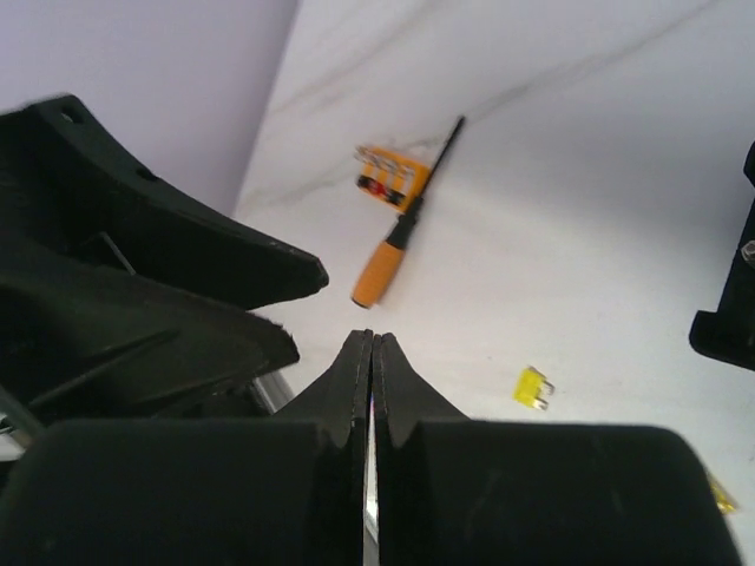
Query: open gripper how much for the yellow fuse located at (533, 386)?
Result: About 1.8 cm
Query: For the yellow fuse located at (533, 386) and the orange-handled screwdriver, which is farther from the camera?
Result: The orange-handled screwdriver
